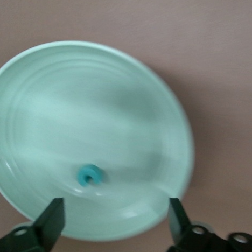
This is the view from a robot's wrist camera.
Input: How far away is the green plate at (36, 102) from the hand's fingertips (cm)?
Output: 12.0 cm
